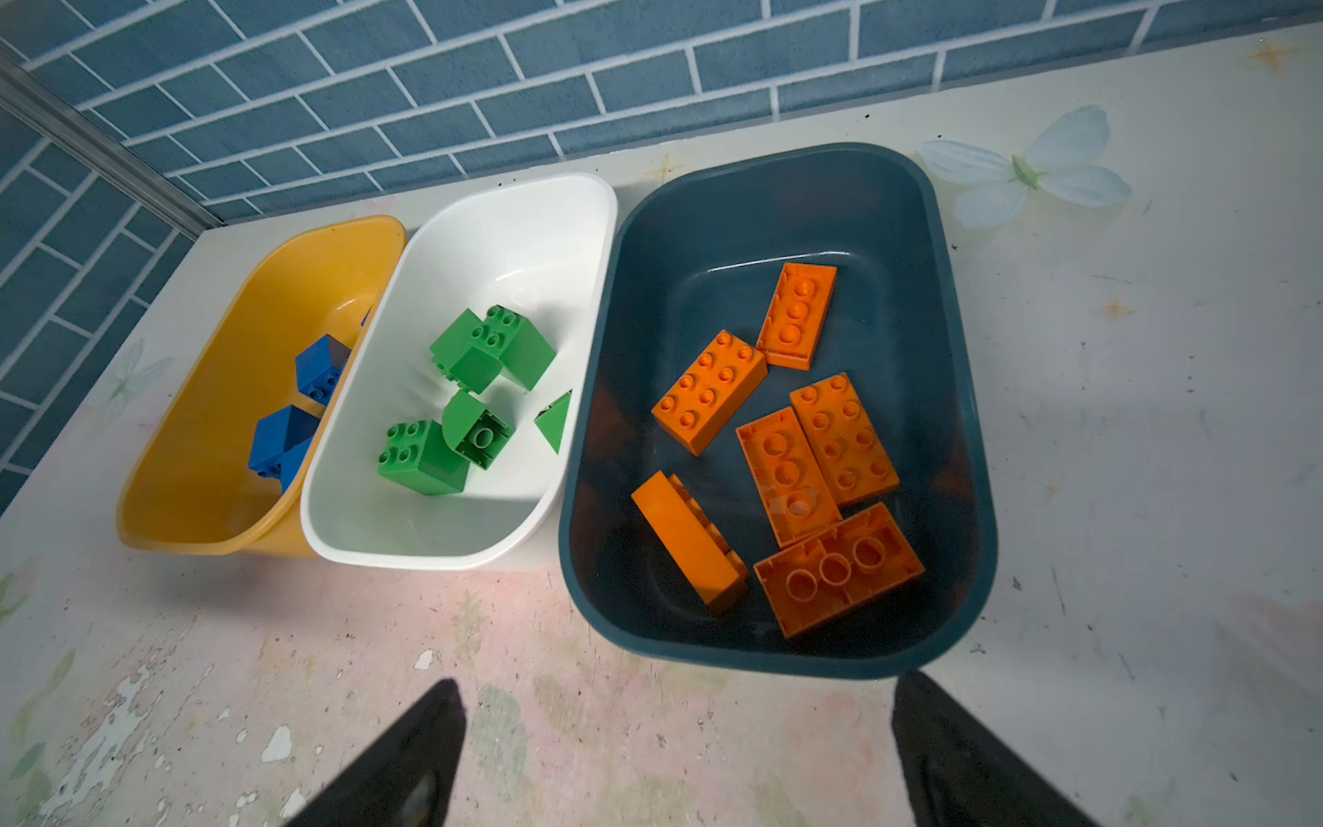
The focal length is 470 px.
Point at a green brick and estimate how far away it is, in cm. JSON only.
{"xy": [415, 460], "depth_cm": 27.7}
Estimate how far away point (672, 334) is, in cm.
30.7
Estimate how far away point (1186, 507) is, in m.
0.20
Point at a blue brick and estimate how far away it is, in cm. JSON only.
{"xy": [466, 70], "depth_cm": 42.0}
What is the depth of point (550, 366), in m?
0.33
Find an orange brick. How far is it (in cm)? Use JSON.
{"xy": [820, 578], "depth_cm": 20.7}
